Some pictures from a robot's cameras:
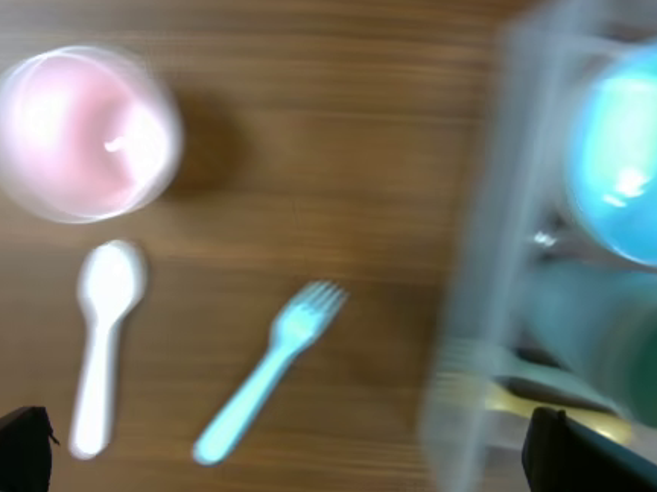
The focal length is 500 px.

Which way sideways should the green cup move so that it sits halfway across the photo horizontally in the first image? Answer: Left
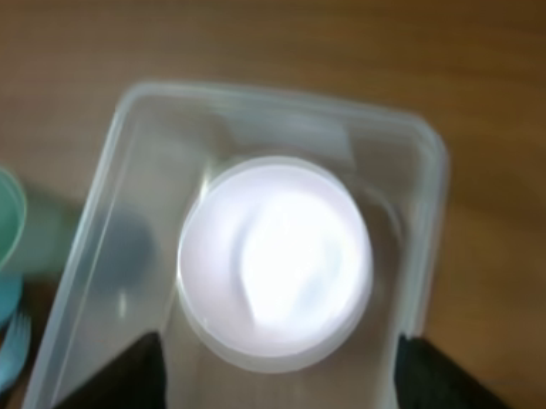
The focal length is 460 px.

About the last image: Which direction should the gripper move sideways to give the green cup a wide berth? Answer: Right
